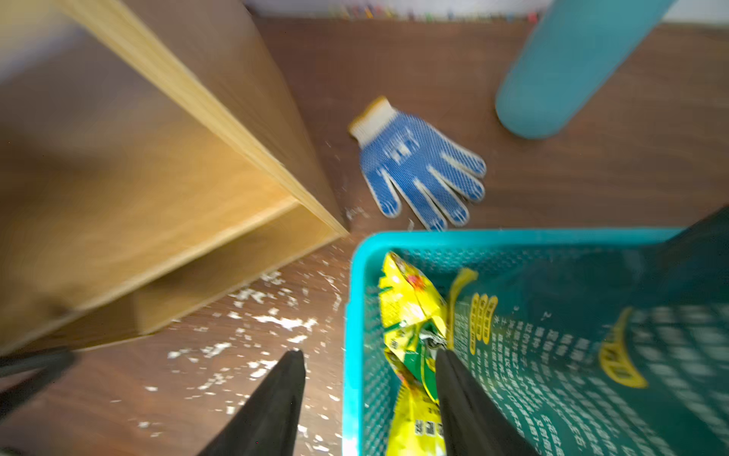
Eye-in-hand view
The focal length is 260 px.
To line up with the blue dotted glove, the gripper must shift right.
To center on the blue basket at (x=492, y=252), the arm must translate right.
For alignment with the blue vase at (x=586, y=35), the direction of travel is right.
